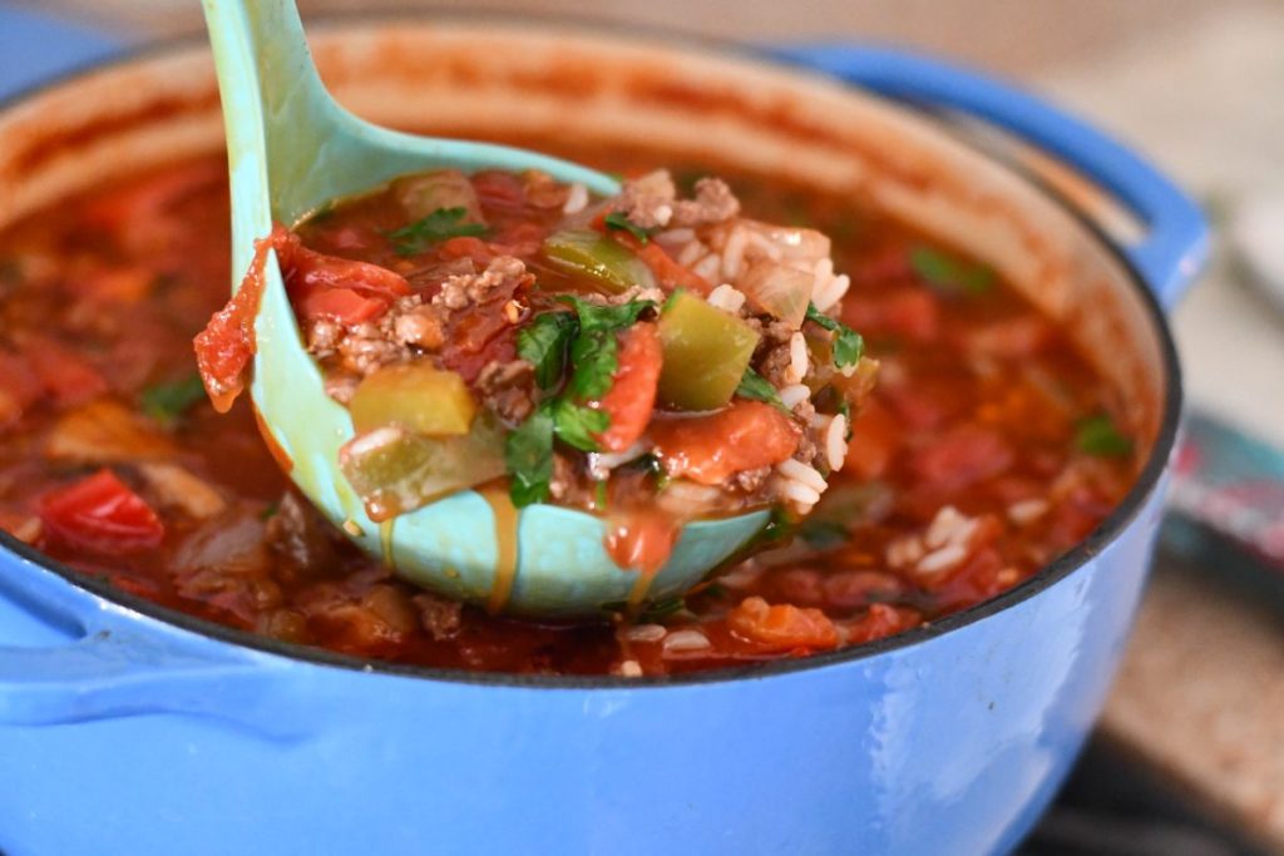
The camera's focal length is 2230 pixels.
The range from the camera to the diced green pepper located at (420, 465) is 35 centimetres.
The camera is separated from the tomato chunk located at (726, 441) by 35 centimetres.
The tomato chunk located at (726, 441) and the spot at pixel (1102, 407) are 16 centimetres apart.
